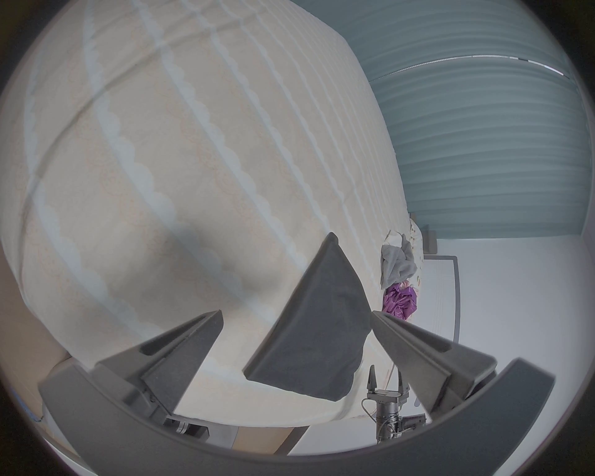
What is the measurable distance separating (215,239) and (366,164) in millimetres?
443

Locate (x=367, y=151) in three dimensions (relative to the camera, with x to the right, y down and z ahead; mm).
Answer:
(222, -273, 441)

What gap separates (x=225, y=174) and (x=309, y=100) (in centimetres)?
22.7

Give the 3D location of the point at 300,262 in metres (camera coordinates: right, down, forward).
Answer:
(0.005, 0.030, 0.207)

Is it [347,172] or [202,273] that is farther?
[347,172]

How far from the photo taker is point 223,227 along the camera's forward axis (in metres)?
0.14

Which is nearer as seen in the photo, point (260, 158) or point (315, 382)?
point (260, 158)

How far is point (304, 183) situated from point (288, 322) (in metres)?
0.18

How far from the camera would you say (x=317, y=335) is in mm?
212

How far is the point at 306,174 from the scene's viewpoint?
221mm

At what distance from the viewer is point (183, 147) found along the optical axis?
106 mm

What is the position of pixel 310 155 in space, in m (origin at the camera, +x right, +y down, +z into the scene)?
(0.021, -0.127, 0.228)

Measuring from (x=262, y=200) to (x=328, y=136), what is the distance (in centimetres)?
20.8

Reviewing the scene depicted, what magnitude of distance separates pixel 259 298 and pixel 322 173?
207mm

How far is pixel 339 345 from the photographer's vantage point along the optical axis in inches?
10.15

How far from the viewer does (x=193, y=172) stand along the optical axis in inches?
4.51

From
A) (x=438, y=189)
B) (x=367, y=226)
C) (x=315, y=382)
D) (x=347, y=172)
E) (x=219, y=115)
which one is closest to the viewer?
(x=219, y=115)

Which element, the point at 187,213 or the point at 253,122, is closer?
the point at 187,213

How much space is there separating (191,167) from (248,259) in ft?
0.32

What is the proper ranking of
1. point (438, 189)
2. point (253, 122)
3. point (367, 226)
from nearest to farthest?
point (253, 122)
point (367, 226)
point (438, 189)

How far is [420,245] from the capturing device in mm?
1092

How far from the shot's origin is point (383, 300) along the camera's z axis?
517mm

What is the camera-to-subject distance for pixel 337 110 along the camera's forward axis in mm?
311
